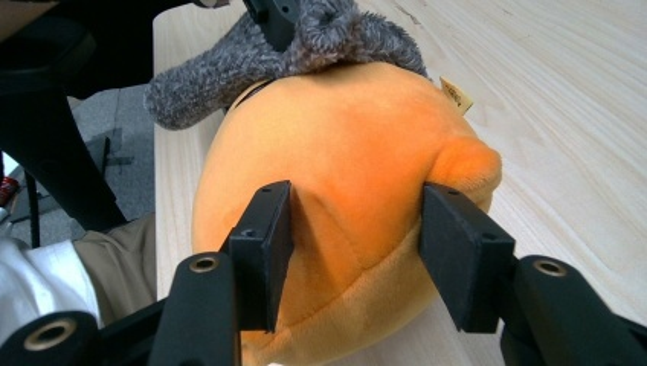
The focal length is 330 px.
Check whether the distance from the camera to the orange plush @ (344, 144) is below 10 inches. Yes.
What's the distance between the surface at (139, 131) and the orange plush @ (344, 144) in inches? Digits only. 56.6
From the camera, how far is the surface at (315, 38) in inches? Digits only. 4.9
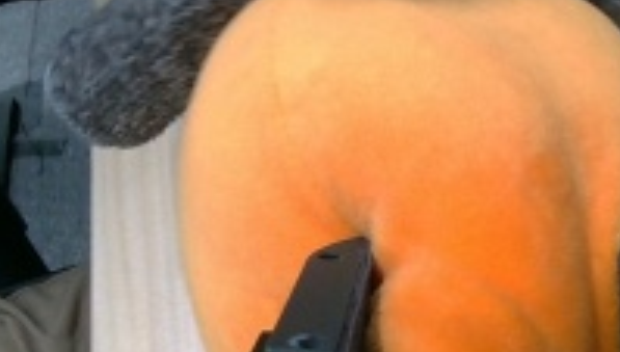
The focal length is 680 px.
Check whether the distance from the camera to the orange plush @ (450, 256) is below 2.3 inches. No.
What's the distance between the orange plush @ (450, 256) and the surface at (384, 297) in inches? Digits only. 0.4
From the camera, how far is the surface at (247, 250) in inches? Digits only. 4.2
